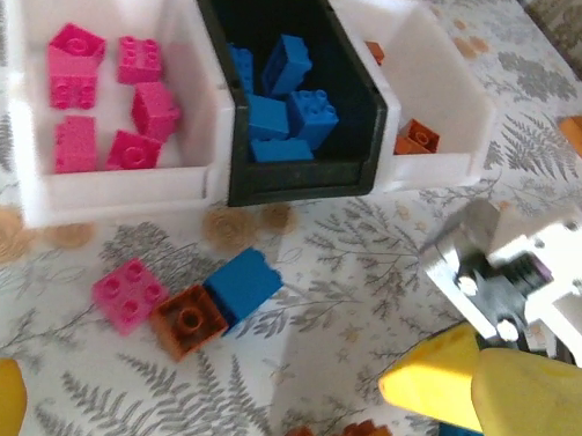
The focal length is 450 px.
[request] Which side of the blue brick at (243, 283), right or left in the image, would need padding to protect it from a sideways knock against the magenta-pink lego at (131, 292)?
A. left B. right
[reply] A
[request] When passing the blue brick at (243, 283) over to the pink lego at (76, 50), does the object travel rightward in the photo?
A. yes B. no
[reply] B
[request] If a printer prints this photo starting from its bottom edge, which of the blue brick at (243, 283) or the pink lego at (76, 50) gets printed first?
A. the pink lego B. the blue brick
[reply] B
[request] Compared with the spot now at the image centre, does the pink lego at (76, 50) slip out of the picture earlier or later when the camera turns left?
A. later B. earlier
[reply] A
